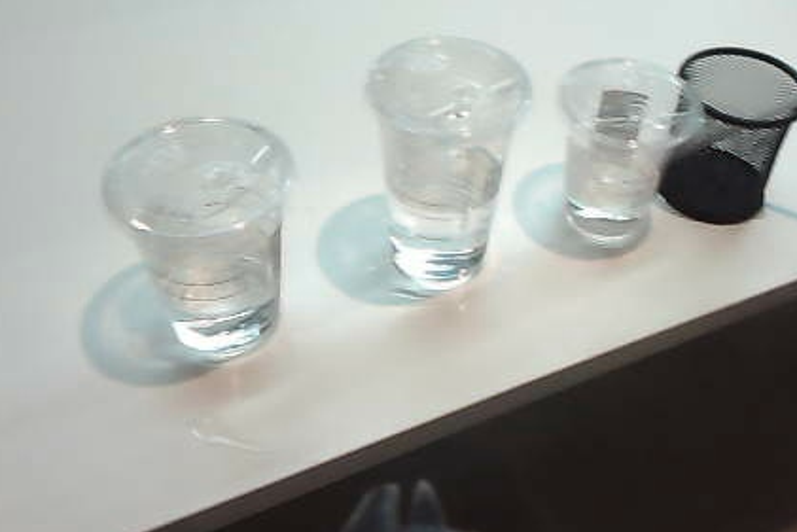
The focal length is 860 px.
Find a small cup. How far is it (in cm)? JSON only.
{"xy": [195, 190], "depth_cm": 45.0}
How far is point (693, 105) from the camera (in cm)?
56.4
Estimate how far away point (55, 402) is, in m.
0.491
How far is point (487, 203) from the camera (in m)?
0.529
